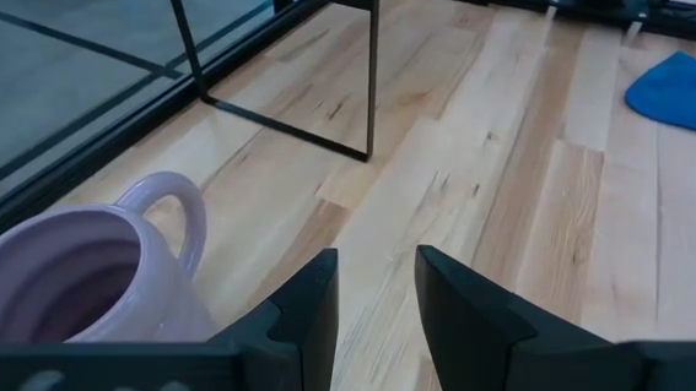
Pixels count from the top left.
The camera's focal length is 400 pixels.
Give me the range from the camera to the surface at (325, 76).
Approximately 466 mm.
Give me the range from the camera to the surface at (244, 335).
Approximately 60 mm.
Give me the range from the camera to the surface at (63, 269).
Approximately 196 mm.
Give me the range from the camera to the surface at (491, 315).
Approximately 67 mm.
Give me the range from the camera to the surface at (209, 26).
Approximately 2418 mm.
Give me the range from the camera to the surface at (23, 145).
Approximately 1665 mm.
